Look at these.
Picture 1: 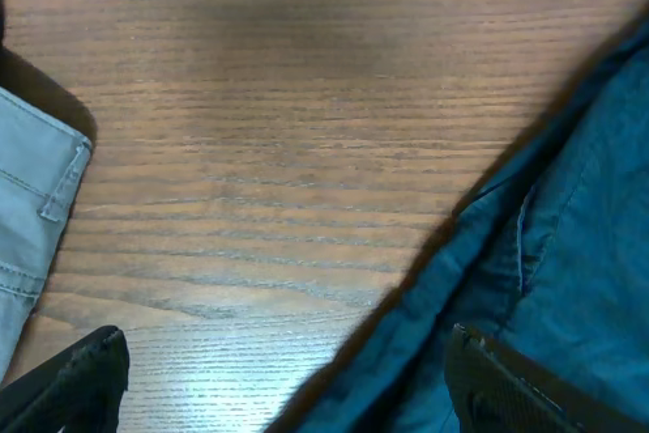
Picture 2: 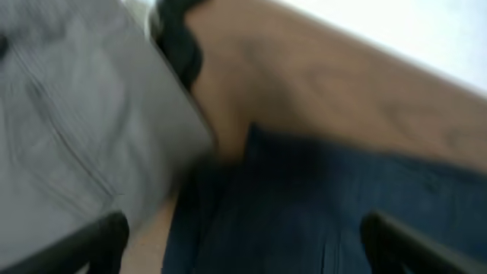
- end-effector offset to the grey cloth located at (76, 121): left by 12.7 cm, up by 0.1 cm, forward by 10.1 cm
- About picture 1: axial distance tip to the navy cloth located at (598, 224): 13.4 cm
